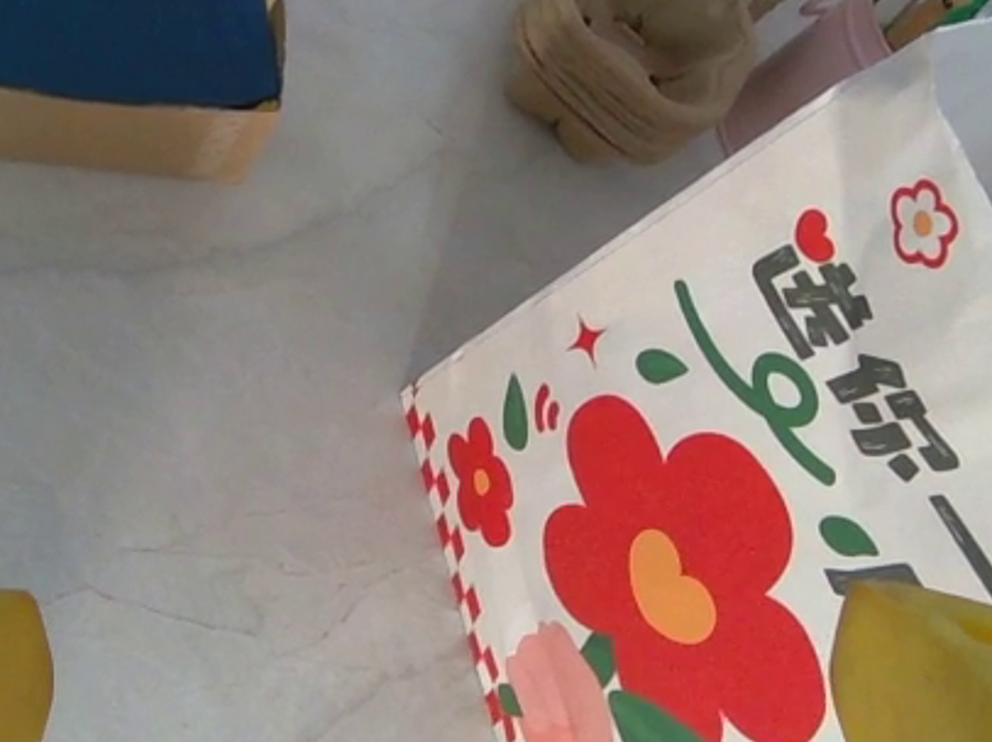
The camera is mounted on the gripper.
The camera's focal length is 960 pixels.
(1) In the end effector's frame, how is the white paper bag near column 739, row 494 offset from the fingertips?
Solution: 3.1 inches to the right, 3.4 inches down, 5.0 inches forward.
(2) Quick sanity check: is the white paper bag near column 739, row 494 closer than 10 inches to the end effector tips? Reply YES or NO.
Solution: YES.
